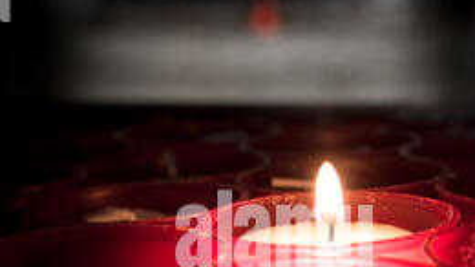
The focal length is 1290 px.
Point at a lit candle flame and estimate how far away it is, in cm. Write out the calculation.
Position in the image: (329, 198)
Endpoints: (326, 161), (331, 240)
Size in the image = √((331 - 326)² + (240 - 161)²) = 79 px
True size ≈ 2.1 cm
Distance = focal length · true size / size in the image = 1290 · 2.1 / 79 = 34.3 cm
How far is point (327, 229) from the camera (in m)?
0.324
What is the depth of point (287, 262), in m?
0.300
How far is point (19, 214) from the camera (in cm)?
38.3
